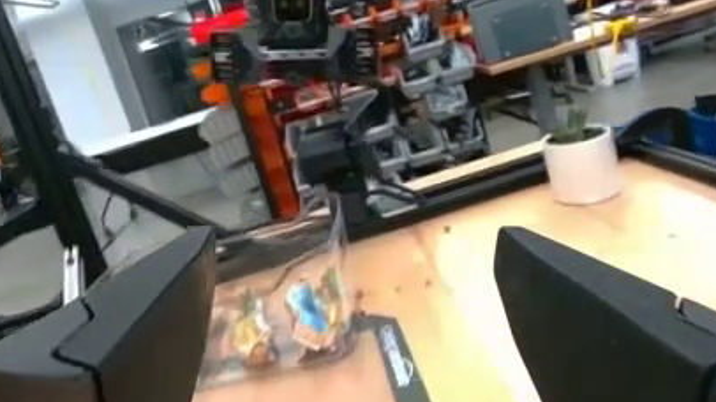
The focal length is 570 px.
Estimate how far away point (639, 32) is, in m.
2.199
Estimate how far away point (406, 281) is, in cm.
60.2
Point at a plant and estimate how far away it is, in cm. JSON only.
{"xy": [575, 131], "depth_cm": 66.6}
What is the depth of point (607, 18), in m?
2.317
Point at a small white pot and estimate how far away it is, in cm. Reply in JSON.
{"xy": [584, 173], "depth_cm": 63.6}
